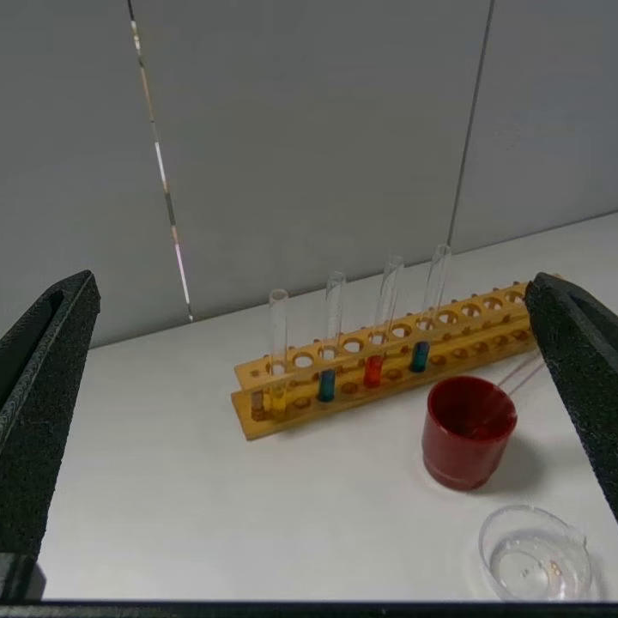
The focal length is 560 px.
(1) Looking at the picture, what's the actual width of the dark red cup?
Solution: 7.2 cm
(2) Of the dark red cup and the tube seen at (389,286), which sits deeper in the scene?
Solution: The tube is the more distant one.
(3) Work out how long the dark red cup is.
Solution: I make the dark red cup about 10.8 cm.
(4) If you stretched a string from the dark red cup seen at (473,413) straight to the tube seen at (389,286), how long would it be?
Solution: Approximately 24.6 cm.
